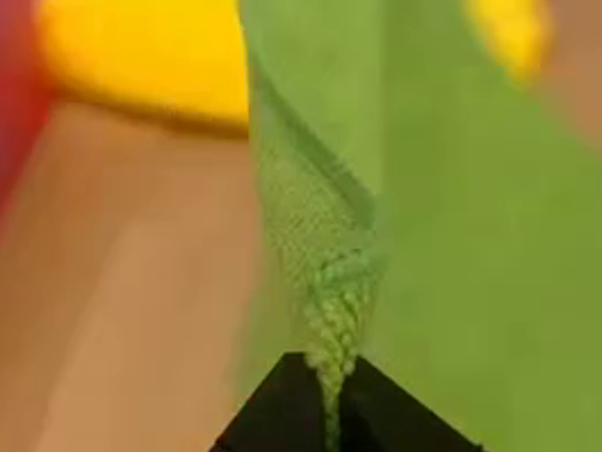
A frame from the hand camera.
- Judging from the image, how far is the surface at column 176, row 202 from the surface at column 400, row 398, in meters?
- Straight line: 0.293m.
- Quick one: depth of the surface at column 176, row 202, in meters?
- I'd say 0.369m.
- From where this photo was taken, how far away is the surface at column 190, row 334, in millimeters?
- It's about 329mm away.
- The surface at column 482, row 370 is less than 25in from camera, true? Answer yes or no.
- Yes.
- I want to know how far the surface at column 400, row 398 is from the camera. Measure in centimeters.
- Roughly 8.7cm.
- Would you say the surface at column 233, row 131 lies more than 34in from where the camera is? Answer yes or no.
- No.
